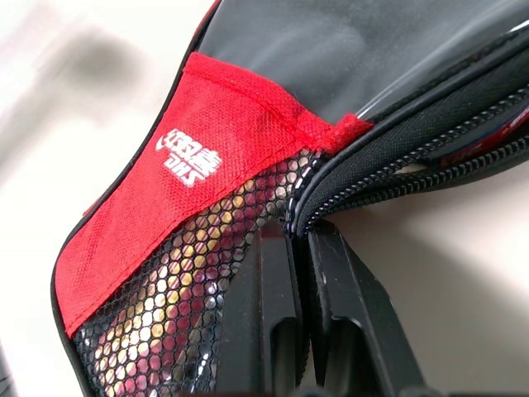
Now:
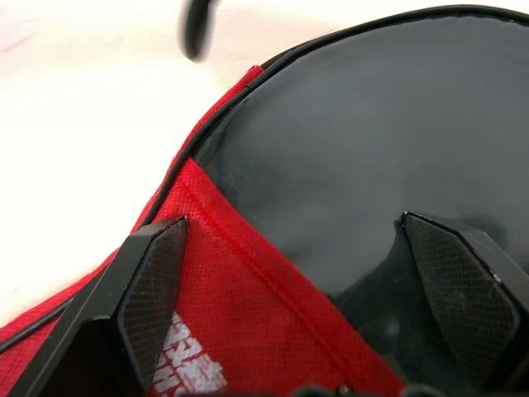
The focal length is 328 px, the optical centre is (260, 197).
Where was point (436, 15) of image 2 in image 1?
out of view
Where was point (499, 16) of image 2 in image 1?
out of view
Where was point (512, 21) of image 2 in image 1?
out of view
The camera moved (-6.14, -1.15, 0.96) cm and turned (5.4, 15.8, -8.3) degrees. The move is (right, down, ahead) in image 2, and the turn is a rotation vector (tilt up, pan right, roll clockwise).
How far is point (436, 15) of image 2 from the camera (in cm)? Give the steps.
Match in image 1: out of view, so can't triangulate
Depth ~ 13.6 cm
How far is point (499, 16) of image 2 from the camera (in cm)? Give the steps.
Match in image 1: out of view, so can't triangulate
Depth ~ 13.5 cm
